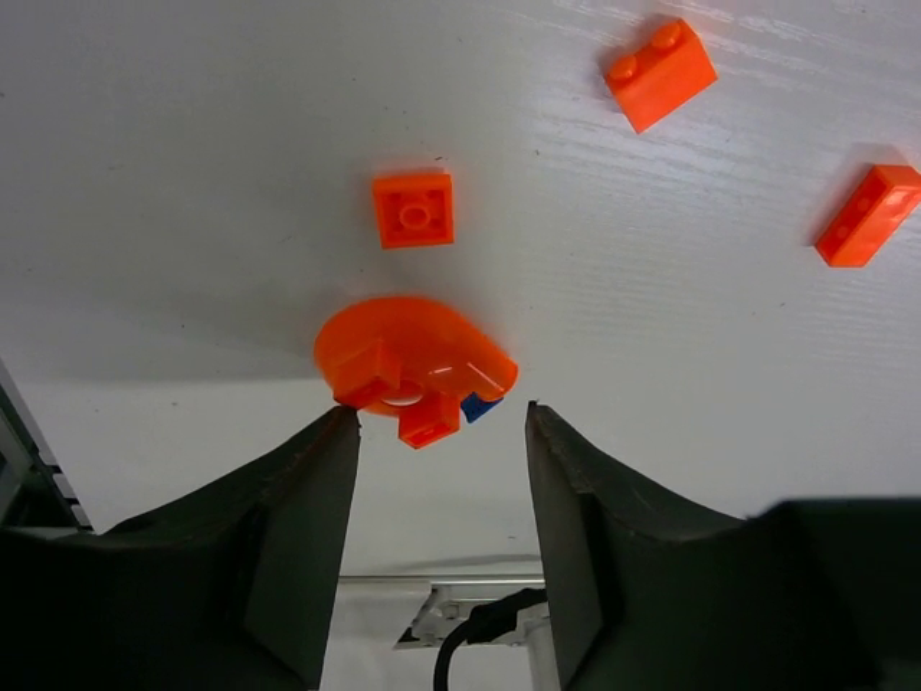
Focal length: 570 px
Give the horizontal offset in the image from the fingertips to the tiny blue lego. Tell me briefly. Best guess: 0.9 cm to the right.
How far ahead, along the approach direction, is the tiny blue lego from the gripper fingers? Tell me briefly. 0.6 cm or so.
